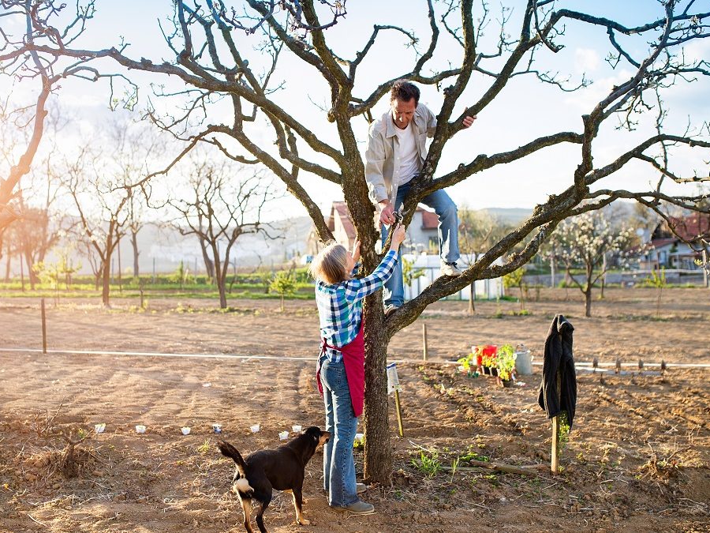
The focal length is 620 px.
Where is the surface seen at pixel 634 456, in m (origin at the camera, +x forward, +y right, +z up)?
(5.85, 2.63, -1.79)

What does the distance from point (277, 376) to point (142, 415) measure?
3158 mm

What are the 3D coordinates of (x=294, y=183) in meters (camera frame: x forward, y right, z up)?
(4.91, -0.48, 0.66)

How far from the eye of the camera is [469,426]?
694cm

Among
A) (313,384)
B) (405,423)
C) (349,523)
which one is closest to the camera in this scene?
(349,523)

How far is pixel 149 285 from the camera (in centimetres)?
4060

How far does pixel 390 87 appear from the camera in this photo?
511 centimetres

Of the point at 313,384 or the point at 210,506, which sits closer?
the point at 210,506

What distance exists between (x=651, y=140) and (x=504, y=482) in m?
3.00

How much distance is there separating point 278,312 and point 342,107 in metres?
18.6

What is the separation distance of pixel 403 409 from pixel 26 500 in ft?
14.7

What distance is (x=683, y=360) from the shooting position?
1180 centimetres

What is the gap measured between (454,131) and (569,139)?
908 mm

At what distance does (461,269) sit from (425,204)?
614mm

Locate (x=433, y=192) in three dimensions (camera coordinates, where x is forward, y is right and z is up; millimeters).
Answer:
(4805, 610, 577)

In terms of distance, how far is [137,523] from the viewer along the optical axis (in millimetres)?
4271

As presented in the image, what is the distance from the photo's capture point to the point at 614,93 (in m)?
4.55

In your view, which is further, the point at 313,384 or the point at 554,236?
the point at 554,236

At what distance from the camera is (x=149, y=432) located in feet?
20.9

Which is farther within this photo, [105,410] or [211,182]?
[211,182]

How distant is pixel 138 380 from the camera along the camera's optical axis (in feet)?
30.9

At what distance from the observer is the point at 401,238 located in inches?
165

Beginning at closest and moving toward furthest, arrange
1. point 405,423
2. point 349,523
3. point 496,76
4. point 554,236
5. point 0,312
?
point 349,523
point 496,76
point 405,423
point 0,312
point 554,236
